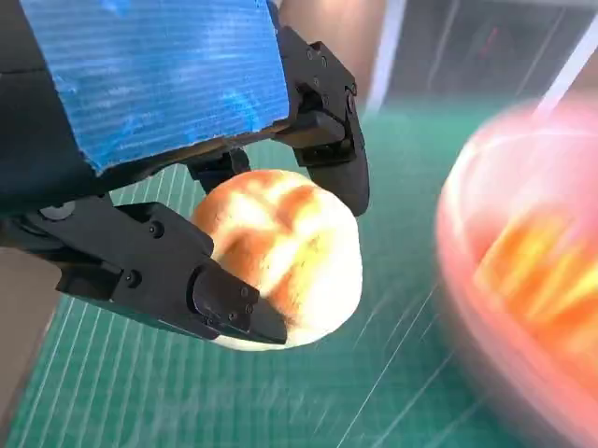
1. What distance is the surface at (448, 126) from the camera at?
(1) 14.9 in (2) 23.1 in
(1)
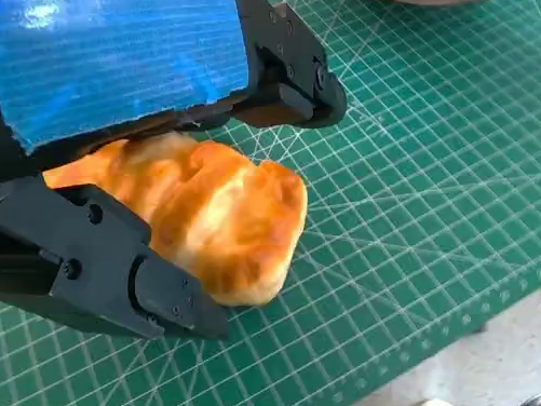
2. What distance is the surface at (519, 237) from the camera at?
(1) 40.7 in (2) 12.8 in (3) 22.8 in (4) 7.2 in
(4)
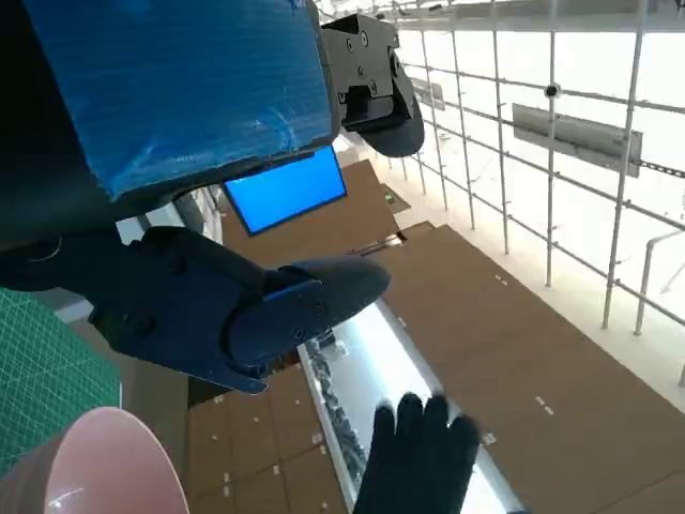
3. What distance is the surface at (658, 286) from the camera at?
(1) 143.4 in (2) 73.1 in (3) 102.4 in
(3)
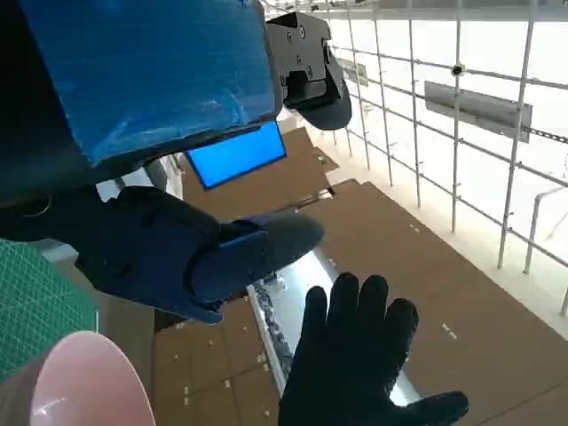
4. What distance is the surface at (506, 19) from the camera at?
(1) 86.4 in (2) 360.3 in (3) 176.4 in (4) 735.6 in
(1)
